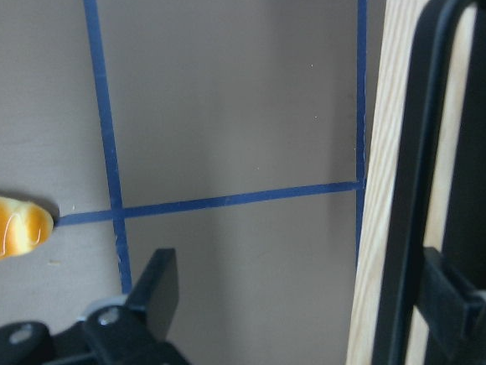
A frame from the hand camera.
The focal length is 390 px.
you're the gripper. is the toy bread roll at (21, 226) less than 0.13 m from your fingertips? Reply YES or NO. NO
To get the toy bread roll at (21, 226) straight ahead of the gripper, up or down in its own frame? down
